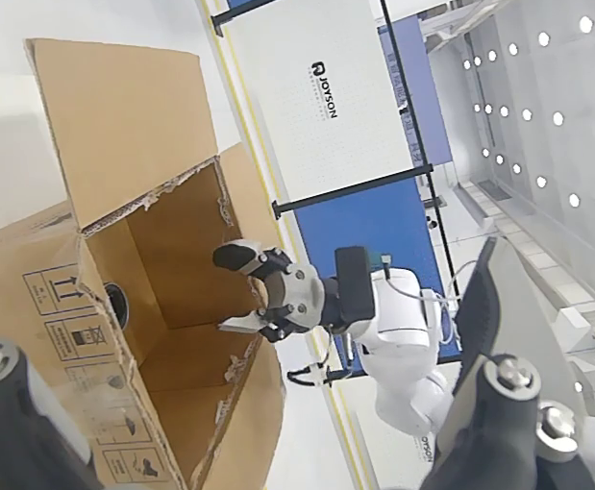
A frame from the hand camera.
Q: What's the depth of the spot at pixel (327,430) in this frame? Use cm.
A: 361.8 cm, roughly.
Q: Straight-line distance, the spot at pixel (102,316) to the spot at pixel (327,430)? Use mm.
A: ~3619 mm
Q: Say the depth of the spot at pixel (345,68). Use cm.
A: It's 303.9 cm away.
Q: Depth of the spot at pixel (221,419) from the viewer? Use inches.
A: 17.9 in or so.
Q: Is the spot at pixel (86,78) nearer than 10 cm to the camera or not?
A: no
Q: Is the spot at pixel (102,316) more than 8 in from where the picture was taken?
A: yes
